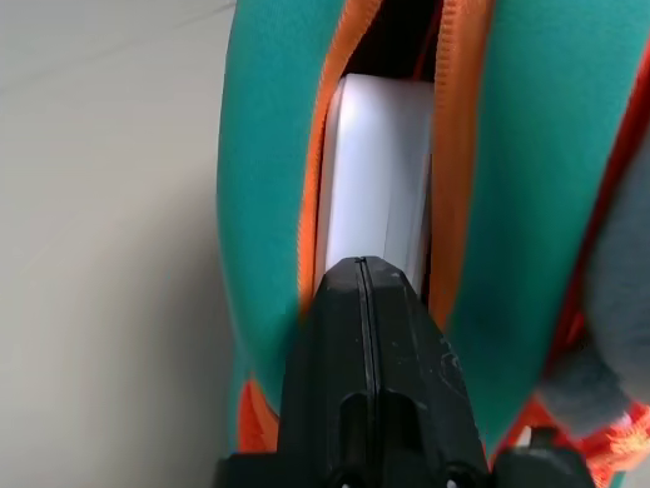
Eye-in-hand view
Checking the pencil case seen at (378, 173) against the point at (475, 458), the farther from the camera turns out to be the pencil case seen at (378, 173).
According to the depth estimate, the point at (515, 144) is 0.100 meters from the camera.
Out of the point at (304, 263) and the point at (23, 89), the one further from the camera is the point at (23, 89).
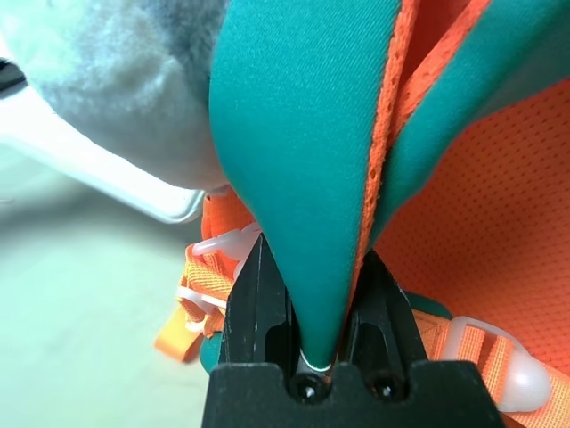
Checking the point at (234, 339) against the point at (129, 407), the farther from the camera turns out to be the point at (129, 407).
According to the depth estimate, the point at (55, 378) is 0.246 meters from the camera.
